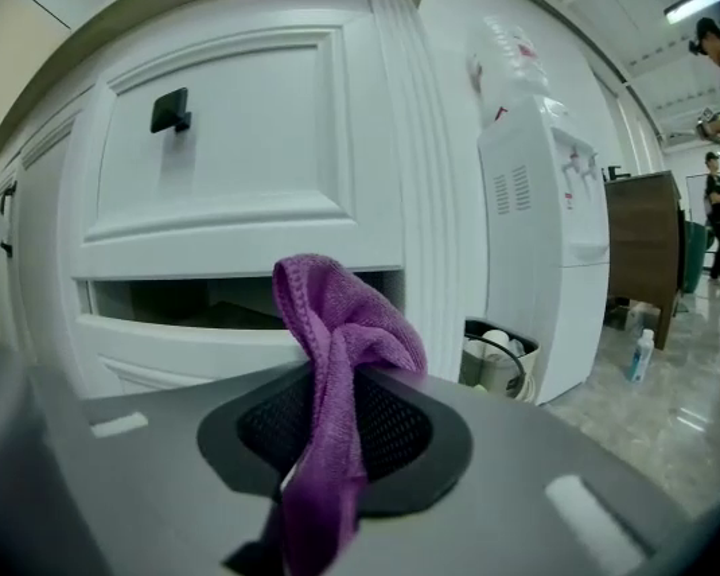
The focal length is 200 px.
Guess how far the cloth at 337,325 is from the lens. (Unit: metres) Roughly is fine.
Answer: Its depth is about 0.10m.
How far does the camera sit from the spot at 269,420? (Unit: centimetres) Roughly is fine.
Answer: 7cm.
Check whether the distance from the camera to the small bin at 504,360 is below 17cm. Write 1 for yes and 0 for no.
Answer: 0
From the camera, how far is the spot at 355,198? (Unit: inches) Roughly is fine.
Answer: About 5in from the camera.
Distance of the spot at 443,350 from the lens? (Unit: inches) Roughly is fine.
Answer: Maybe 6in.
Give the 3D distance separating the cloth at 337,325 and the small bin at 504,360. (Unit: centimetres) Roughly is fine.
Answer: Looks like 39cm.
